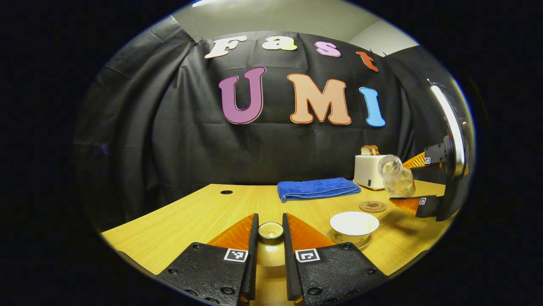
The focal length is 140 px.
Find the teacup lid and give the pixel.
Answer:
(270, 230)

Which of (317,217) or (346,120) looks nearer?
(317,217)

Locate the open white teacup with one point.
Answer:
(354, 224)

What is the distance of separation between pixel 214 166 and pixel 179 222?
0.451 meters

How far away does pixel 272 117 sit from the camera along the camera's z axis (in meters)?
0.622

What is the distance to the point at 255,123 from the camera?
628mm

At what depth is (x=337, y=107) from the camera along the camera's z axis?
60.1cm

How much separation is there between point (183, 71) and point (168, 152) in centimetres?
53.9

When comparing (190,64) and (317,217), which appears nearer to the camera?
(317,217)

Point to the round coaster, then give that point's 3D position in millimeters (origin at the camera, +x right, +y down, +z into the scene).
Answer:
[373,206], at (283, 158, 266)

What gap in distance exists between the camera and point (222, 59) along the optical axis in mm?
617

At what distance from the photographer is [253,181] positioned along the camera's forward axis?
0.652 meters

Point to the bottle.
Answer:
(395, 177)

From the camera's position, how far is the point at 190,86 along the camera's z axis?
570 millimetres

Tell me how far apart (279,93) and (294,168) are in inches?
16.75

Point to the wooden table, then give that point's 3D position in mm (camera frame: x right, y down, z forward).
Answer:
(191, 216), at (-196, 173, 265)

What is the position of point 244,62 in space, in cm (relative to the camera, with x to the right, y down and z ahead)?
(-14.6, -61.9, 61.2)

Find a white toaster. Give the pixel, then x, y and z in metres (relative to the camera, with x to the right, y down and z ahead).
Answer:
(368,170), at (0.404, 0.069, 0.448)

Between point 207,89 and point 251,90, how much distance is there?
0.264m

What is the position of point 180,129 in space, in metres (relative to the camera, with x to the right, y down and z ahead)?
(-0.451, -0.150, 0.563)

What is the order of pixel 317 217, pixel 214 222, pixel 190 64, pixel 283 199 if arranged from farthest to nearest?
pixel 190 64 → pixel 283 199 → pixel 317 217 → pixel 214 222

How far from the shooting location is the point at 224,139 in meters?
0.643

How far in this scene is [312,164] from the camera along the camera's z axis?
62.9cm
